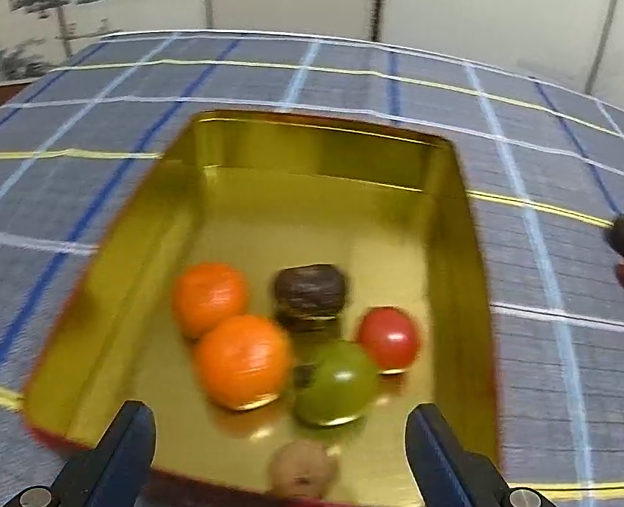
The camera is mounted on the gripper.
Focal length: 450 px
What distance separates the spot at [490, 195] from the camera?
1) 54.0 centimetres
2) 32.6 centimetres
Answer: 2
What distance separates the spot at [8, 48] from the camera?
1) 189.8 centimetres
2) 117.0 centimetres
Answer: 2
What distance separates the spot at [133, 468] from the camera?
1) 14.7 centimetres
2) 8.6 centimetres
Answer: 2
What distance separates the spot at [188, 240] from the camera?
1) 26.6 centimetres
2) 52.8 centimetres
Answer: 1
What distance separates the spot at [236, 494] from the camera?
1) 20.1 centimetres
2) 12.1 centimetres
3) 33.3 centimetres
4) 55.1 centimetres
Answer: 2
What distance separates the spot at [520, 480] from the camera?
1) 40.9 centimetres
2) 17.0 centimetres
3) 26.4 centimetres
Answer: 2
